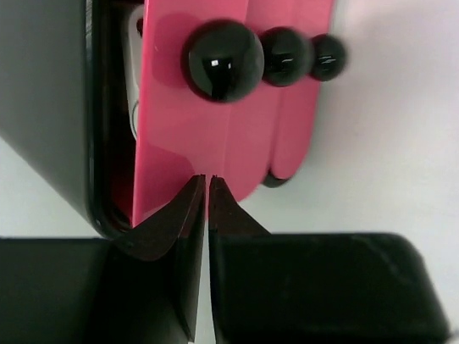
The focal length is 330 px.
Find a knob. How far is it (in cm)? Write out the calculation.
Position in the image: (223, 51)
Endpoints: (224, 21), (224, 102)
Span in the image = 102 − 21 = 81 px
Real span ≈ 3.0 cm
Depth = focal length × real span ÷ span in the image = 330 × 3.0 ÷ 81 = 12.2 cm
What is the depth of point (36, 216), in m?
0.274
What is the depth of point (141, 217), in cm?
13.1
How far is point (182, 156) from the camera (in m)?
0.138
